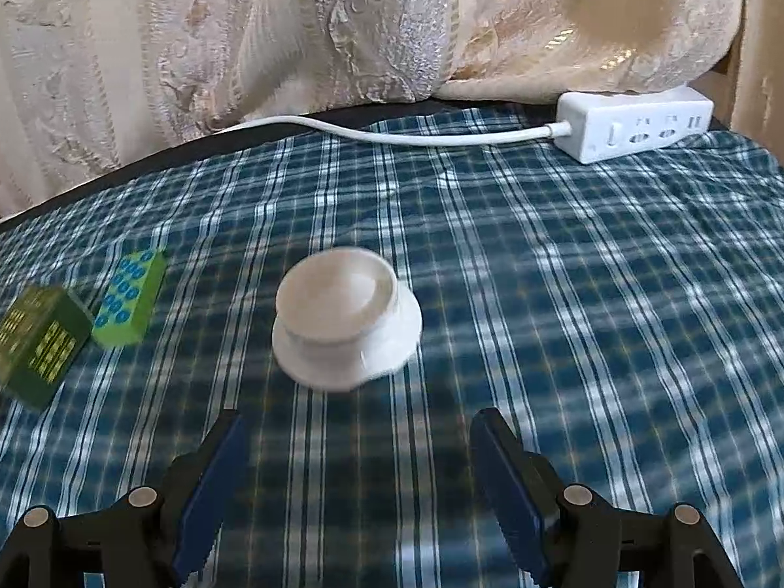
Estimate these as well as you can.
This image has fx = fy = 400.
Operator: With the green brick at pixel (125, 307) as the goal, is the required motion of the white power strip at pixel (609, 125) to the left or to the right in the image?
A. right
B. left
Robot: B
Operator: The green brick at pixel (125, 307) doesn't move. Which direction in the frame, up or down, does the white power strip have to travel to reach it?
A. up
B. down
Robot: B
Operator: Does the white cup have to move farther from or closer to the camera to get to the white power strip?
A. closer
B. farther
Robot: B
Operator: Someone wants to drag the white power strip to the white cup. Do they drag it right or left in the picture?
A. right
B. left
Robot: B
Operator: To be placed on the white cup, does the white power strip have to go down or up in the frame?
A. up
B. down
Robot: B
